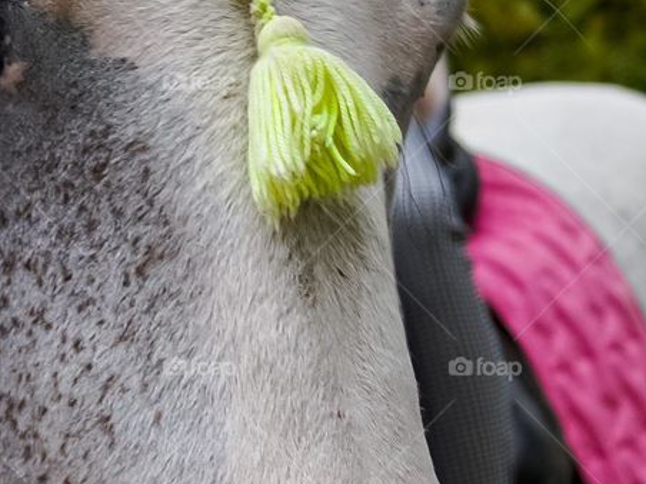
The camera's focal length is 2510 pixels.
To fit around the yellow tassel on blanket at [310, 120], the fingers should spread 2.3 inches.
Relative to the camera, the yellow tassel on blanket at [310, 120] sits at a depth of 41.2 inches.
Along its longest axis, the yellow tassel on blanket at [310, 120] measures 3.3 inches.
